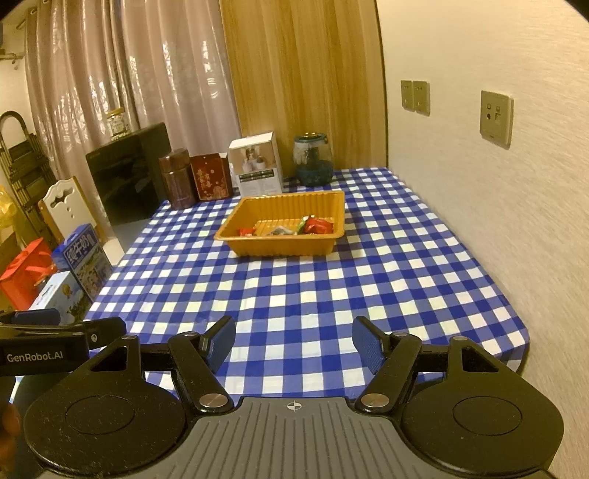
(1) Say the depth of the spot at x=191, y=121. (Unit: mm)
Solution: roughly 1553 mm
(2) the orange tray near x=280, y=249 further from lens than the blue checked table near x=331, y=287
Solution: yes
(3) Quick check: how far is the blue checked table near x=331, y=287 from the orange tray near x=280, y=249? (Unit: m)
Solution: roughly 0.145 m
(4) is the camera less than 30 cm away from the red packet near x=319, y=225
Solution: no
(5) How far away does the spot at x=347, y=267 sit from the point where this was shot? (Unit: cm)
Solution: roughly 52.7 cm
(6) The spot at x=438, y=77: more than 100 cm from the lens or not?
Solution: no
